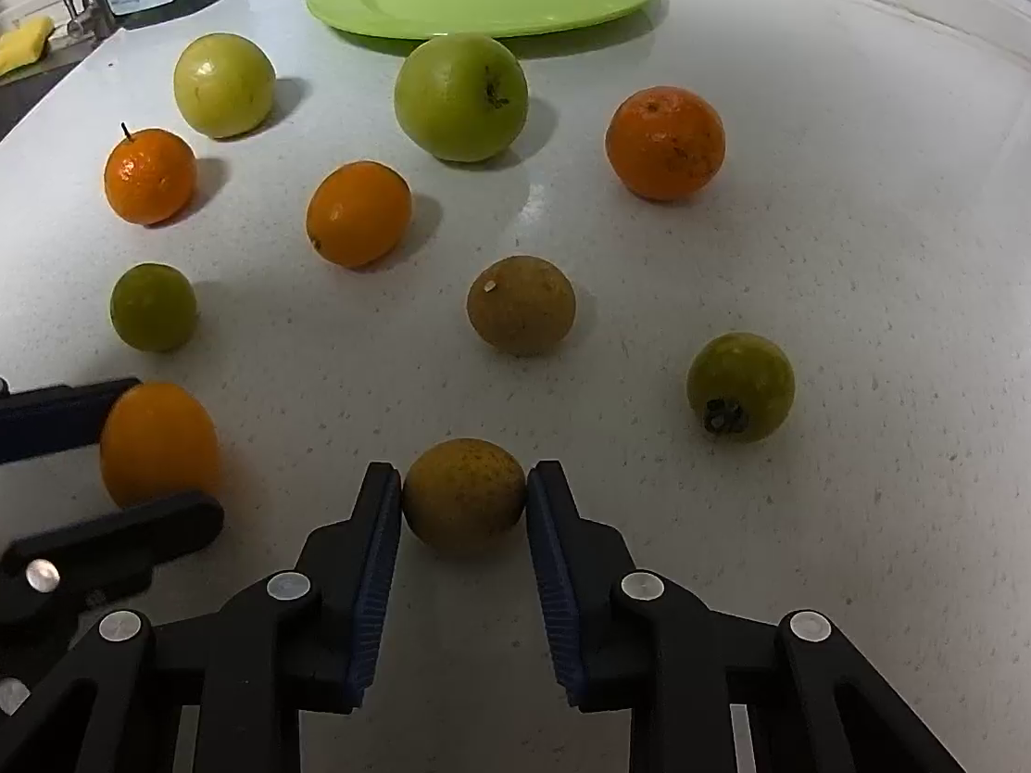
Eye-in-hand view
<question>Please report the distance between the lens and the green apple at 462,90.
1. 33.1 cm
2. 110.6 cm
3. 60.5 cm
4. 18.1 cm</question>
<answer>4</answer>
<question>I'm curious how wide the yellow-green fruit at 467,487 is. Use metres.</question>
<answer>0.027 m</answer>
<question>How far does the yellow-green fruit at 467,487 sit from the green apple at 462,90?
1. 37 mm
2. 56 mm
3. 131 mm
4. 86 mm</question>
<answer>3</answer>
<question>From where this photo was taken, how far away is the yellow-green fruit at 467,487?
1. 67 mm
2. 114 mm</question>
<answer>2</answer>
